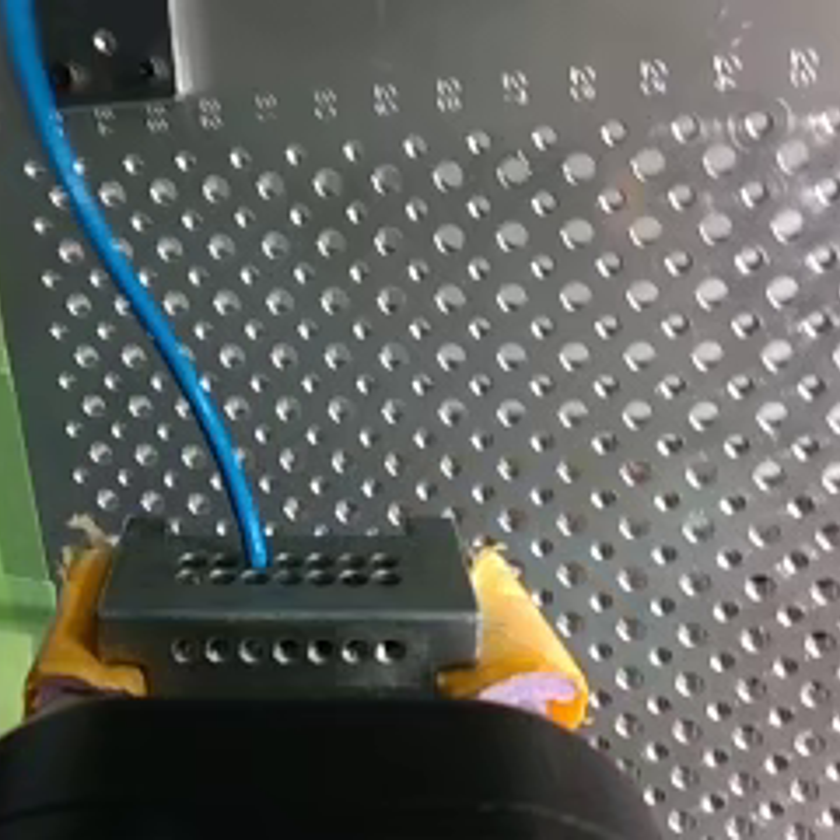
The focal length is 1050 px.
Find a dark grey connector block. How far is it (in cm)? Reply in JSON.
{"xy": [288, 593], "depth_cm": 12.1}
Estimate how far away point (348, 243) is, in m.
0.356
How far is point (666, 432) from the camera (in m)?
0.345
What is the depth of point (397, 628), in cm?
11.7
